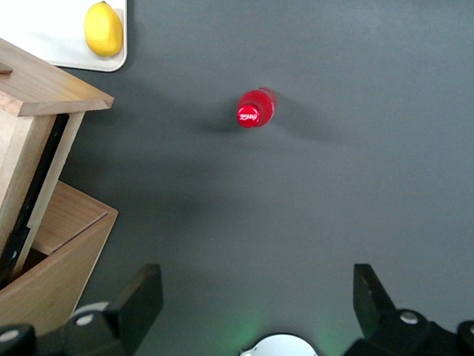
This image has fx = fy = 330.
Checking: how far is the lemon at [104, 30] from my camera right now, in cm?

50.4

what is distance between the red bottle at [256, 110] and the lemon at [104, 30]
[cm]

30.4

